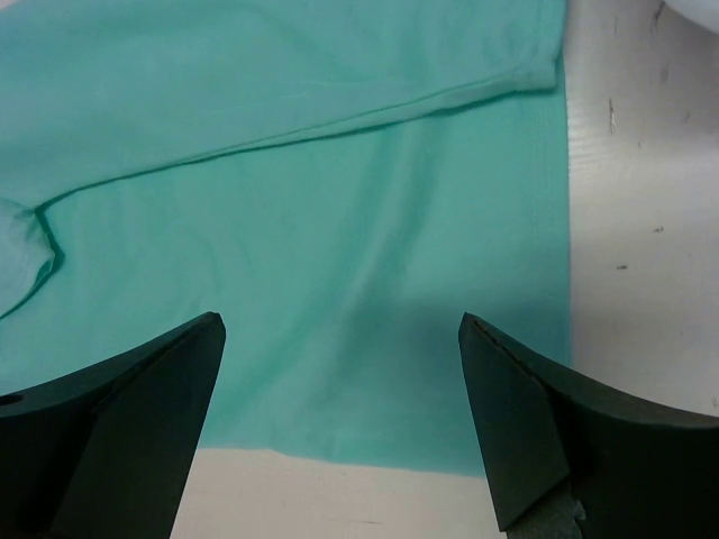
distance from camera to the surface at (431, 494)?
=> 25.5 cm.
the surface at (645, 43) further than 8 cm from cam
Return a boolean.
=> True
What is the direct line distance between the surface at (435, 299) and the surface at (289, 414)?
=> 12.3 cm.
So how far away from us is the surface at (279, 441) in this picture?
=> 28.7 cm.
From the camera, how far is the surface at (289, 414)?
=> 28.1 cm.
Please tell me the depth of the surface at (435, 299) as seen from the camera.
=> 23.6 cm.
